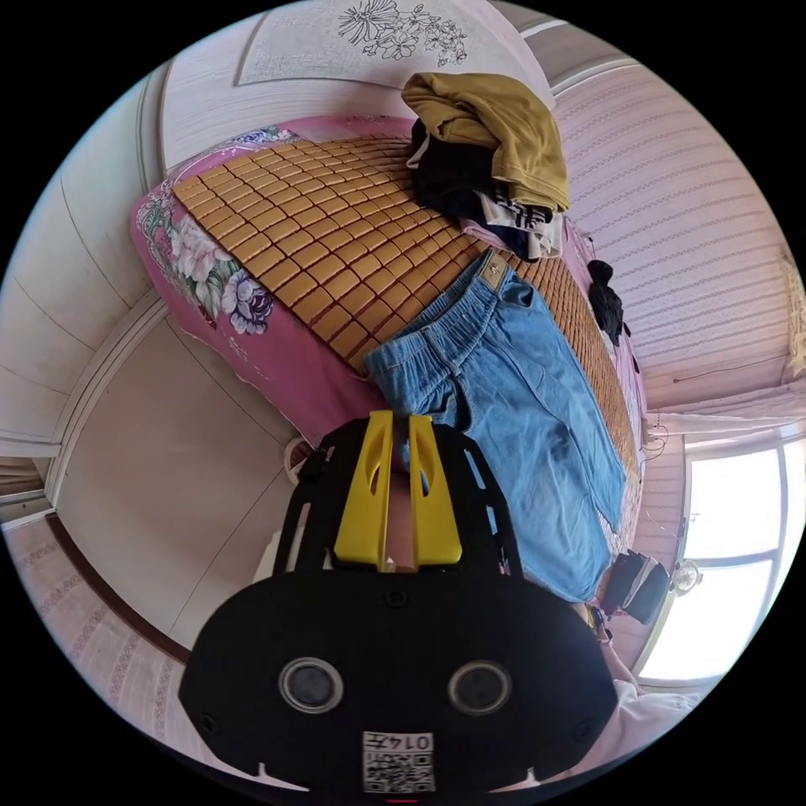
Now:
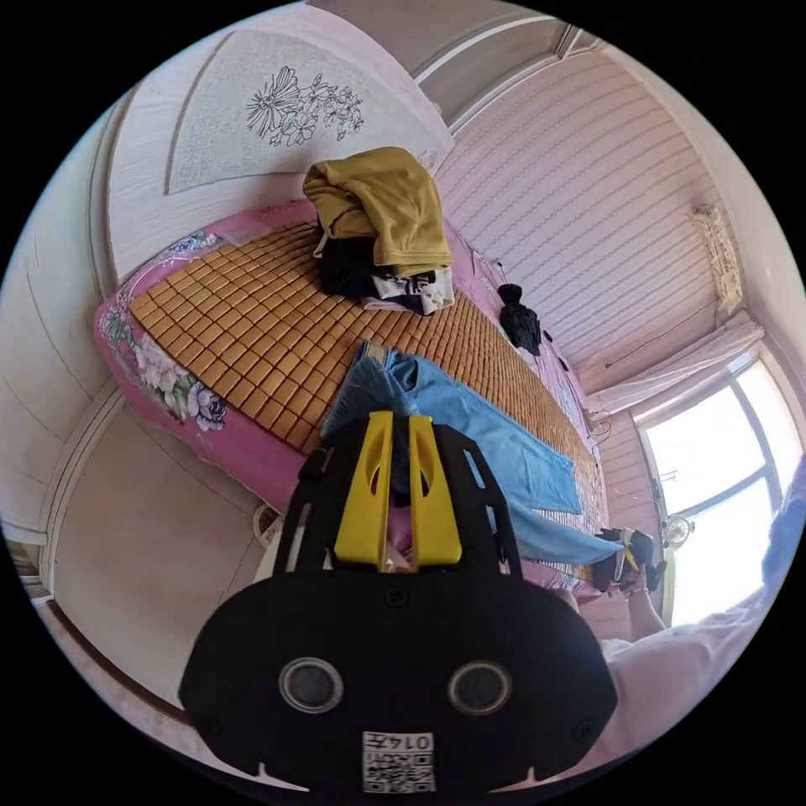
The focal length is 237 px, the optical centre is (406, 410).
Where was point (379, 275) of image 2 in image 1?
[489, 195]
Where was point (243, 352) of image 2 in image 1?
[308, 242]
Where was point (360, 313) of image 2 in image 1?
[457, 236]
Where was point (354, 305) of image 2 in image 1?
[451, 225]
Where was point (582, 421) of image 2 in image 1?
[639, 431]
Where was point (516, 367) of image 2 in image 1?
[599, 351]
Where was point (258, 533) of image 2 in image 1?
[288, 466]
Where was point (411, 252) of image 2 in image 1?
[535, 176]
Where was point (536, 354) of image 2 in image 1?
[616, 344]
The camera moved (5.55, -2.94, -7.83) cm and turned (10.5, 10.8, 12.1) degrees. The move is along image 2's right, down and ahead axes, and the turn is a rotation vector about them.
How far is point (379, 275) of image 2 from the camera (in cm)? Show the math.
Same point in image 1: (489, 195)
Lens distortion: too large to triangulate
Depth ≈ 39.2 cm
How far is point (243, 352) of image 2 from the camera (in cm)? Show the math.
Same point in image 1: (308, 242)
Lens distortion: too large to triangulate
Depth ≈ 28.0 cm
